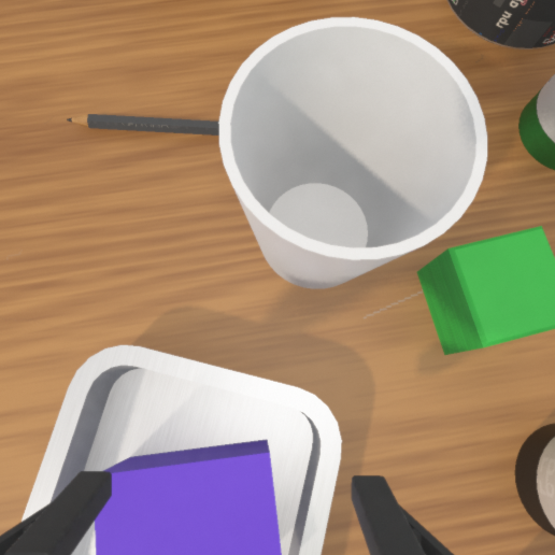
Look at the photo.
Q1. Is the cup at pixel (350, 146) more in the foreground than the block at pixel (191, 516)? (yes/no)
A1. no

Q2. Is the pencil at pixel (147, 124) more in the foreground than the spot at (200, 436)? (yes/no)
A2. no

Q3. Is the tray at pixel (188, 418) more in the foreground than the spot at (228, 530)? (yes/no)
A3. no

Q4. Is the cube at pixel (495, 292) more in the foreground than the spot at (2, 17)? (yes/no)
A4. yes

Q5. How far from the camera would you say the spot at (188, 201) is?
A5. 20.6cm

